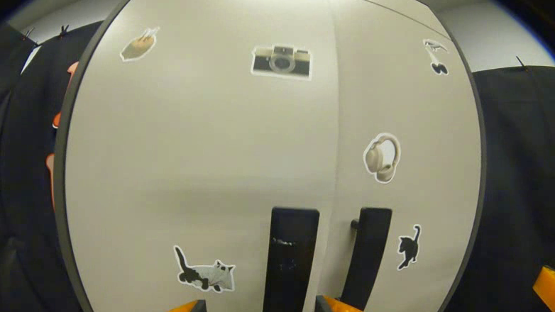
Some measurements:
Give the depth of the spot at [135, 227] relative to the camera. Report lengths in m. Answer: 0.171 m, roughly.
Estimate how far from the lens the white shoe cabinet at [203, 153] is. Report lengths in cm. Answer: The depth is 18.4 cm.
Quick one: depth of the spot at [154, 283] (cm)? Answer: It's about 16.9 cm away.
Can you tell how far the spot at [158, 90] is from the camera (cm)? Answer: 18.0 cm.
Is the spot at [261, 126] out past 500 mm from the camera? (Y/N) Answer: N
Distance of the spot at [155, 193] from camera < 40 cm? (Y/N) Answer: Y
